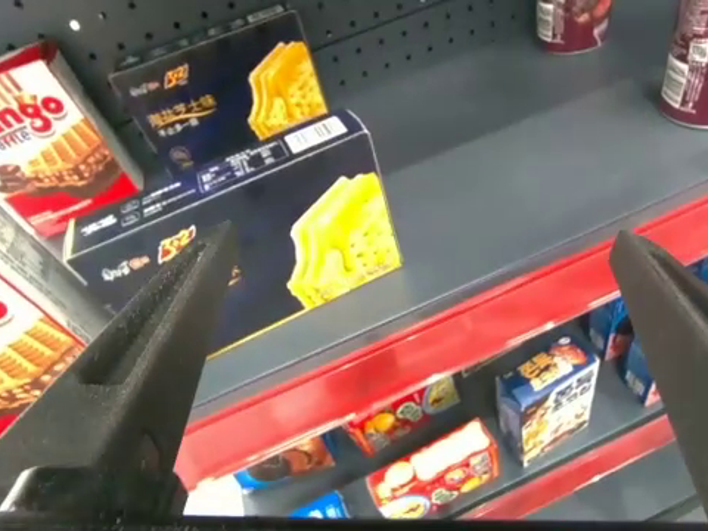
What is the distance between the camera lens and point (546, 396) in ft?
1.662

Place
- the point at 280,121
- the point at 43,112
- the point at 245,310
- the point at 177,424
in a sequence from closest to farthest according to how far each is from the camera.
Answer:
the point at 177,424
the point at 245,310
the point at 43,112
the point at 280,121

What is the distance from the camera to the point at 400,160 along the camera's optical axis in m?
0.420

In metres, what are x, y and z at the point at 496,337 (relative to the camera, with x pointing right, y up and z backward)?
(0.095, -0.048, -0.313)

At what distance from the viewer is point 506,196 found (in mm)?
358

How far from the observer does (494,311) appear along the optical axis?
0.305 metres

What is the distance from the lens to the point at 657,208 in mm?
317

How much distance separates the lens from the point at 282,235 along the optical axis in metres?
0.280

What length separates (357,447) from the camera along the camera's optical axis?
66.9 centimetres

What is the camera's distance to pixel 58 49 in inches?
15.43

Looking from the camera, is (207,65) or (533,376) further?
(533,376)

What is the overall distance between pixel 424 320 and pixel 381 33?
312 millimetres

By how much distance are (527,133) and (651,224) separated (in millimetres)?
137

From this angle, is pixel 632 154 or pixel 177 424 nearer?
pixel 177 424

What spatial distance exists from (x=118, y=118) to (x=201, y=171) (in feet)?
0.750

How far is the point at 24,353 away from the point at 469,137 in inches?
13.92

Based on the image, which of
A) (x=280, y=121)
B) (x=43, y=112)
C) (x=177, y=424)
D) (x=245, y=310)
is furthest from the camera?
(x=280, y=121)

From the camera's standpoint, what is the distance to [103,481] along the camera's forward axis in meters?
0.070

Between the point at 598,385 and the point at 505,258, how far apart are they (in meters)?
0.432

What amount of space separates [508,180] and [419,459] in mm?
350

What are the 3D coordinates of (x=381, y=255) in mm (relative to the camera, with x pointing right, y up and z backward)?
(18, 6, -317)

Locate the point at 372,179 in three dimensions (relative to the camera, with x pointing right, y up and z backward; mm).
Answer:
(11, 49, -277)

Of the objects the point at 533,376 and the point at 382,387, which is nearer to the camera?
the point at 382,387
